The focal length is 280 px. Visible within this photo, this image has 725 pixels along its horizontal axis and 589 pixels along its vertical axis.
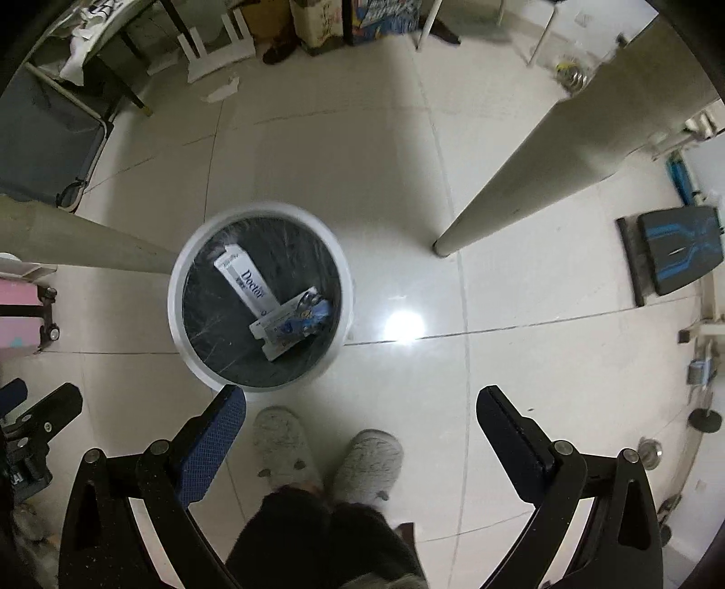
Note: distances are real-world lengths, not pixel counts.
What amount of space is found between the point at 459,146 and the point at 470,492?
0.586 m

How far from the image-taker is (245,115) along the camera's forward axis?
38.4 cm

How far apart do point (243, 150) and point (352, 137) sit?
185mm

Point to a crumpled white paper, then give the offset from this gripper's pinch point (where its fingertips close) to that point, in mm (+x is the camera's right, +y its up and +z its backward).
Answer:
[224,89], offset (-273, 474, -253)

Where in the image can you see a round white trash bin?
[179,326]

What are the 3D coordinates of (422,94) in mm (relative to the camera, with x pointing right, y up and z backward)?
(111, 378, -380)

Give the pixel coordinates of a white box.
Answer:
(247, 283)

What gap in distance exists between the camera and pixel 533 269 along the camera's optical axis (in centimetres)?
37.7

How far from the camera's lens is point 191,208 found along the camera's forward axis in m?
0.383

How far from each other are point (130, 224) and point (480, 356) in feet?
2.184

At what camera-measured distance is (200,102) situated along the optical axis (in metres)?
0.384

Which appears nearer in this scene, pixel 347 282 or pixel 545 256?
pixel 347 282

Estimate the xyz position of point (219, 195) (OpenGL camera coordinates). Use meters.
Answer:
(-0.226, 0.181, -0.383)

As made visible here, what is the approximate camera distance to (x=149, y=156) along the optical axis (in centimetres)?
38.7

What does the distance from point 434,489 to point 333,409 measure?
0.737 ft

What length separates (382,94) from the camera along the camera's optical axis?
1.251 feet

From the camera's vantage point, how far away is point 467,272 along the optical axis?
380 millimetres

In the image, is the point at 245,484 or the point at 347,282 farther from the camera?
the point at 245,484

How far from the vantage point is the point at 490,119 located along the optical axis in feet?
1.234
